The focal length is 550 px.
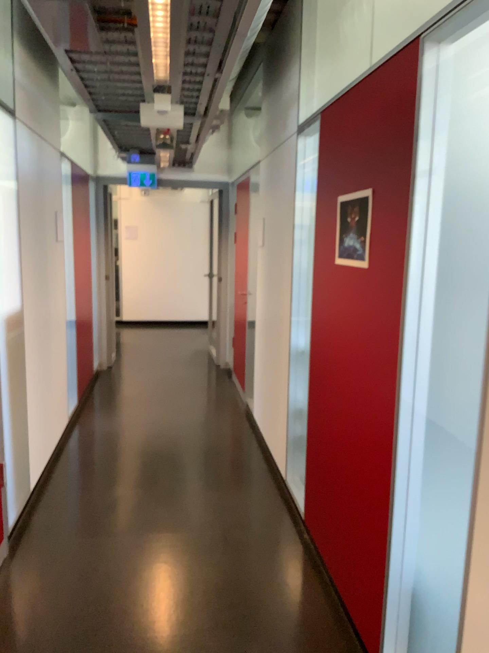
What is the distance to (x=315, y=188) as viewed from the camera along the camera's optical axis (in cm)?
263

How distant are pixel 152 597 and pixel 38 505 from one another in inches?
43.0

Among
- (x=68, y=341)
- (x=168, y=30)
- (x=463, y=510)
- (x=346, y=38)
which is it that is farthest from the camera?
(x=68, y=341)

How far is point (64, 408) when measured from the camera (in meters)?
4.20

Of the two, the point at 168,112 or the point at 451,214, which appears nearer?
the point at 451,214

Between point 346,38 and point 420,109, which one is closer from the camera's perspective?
point 420,109

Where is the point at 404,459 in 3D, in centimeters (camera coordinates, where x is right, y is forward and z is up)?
(53, 180, -46)

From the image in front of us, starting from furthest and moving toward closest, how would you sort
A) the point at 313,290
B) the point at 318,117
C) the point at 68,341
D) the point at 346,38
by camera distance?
the point at 68,341 > the point at 346,38 > the point at 318,117 > the point at 313,290

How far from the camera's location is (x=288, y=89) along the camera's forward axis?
314 centimetres

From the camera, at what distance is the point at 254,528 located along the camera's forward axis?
299cm

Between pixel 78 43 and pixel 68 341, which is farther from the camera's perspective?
pixel 68 341

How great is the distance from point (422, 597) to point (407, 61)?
1.68 metres

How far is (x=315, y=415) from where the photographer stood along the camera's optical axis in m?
2.62

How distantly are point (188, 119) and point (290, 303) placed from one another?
4.50 feet

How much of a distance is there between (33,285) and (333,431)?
1888 millimetres

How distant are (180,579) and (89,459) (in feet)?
4.99

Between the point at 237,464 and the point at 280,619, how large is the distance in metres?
1.57

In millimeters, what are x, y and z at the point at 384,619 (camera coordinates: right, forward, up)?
(478, 1855, -1017)

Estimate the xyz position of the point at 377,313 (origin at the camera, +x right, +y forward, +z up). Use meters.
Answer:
(0.47, 1.91, 0.02)

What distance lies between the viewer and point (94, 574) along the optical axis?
2543mm

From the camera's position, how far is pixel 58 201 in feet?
12.9

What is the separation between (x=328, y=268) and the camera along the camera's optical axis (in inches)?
95.0

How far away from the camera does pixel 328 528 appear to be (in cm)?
239
